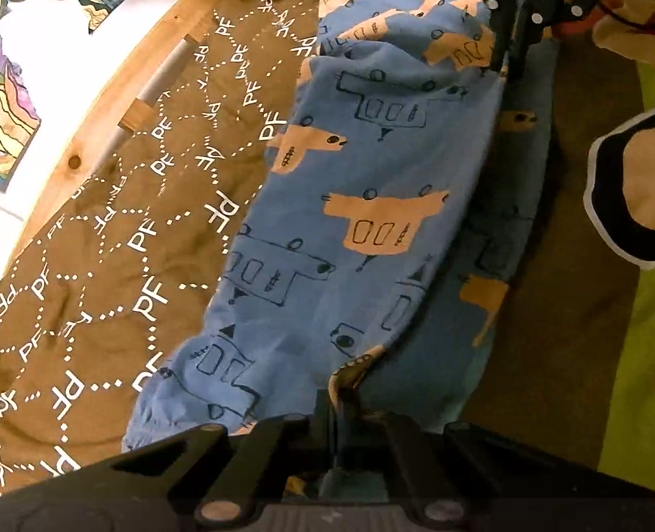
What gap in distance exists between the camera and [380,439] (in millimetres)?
98

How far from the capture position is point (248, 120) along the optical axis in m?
0.369

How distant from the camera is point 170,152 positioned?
43.1 cm

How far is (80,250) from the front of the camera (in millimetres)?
355

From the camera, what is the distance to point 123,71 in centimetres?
45.1

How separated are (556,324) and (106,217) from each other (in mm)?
439

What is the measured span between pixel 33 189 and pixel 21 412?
0.367 meters

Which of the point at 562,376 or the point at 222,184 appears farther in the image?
the point at 222,184

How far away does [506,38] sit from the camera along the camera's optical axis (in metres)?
0.193

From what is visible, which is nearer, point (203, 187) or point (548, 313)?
point (548, 313)

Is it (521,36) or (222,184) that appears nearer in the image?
(521,36)

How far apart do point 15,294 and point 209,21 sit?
1.616 feet

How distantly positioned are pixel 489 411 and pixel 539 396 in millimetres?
24

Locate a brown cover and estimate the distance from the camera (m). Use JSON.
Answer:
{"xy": [89, 270], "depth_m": 0.335}

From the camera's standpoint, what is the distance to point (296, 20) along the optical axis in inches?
15.21

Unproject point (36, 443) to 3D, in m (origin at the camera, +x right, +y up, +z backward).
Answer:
(-0.232, -0.131, -0.209)

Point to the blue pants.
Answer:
[356, 239]

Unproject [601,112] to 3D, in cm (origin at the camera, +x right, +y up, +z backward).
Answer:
(16.5, 10.0, -17.4)

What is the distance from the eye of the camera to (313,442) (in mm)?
98
